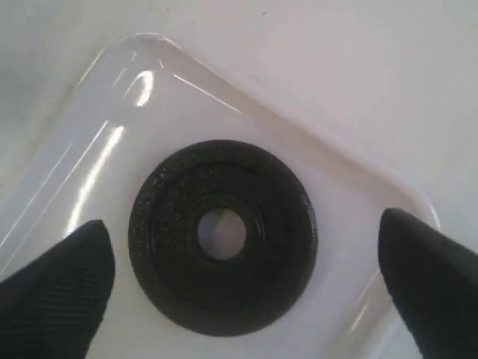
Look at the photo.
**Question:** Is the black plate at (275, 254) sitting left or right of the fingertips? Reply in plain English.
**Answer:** I'd say right.

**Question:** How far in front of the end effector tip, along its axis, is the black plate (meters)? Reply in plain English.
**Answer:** Around 0.047 m to go.

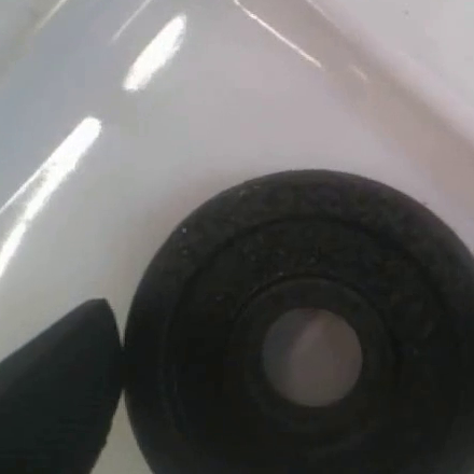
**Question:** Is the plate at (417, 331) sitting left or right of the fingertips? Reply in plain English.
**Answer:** I'd say right.

